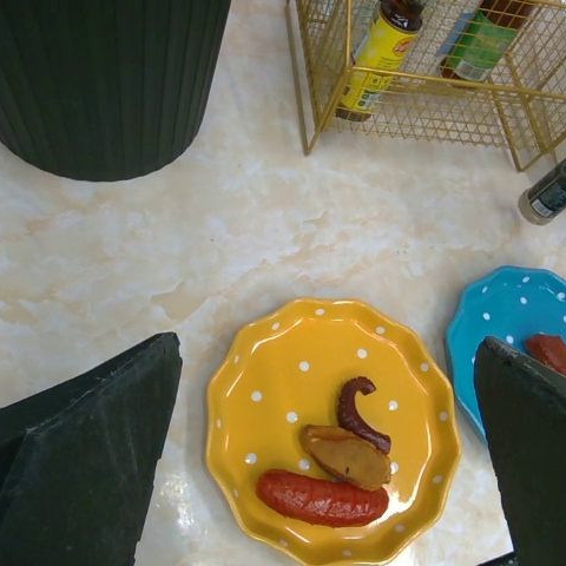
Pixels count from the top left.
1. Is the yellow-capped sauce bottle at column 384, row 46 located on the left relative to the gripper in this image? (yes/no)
No.
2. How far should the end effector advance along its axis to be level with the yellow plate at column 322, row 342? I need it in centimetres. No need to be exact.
15
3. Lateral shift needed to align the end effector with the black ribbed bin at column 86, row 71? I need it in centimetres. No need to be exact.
14 to the left
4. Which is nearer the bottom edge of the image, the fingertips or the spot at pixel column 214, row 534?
The spot at pixel column 214, row 534.
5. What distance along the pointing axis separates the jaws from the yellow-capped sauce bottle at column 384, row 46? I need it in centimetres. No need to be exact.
32
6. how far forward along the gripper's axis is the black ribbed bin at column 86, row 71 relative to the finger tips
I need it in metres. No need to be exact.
0.21
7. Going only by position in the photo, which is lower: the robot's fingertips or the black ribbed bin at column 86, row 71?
The robot's fingertips.
